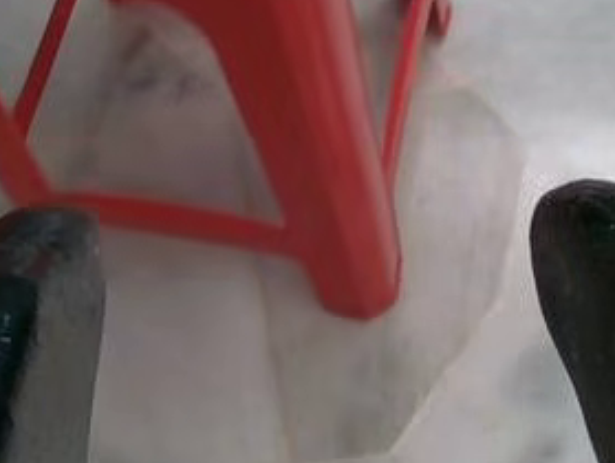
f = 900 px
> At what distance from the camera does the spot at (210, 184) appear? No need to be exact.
Around 33 in.
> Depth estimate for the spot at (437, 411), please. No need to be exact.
Around 29 in.
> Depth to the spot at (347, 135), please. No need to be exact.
Around 21 in.
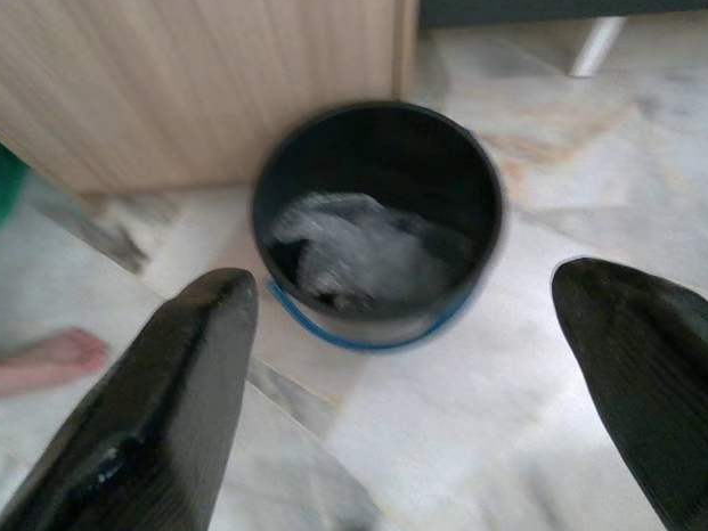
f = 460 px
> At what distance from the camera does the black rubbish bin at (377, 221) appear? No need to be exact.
Around 29 in.
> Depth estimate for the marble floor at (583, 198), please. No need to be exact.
Around 32 in.
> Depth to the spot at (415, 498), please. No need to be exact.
Around 26 in.
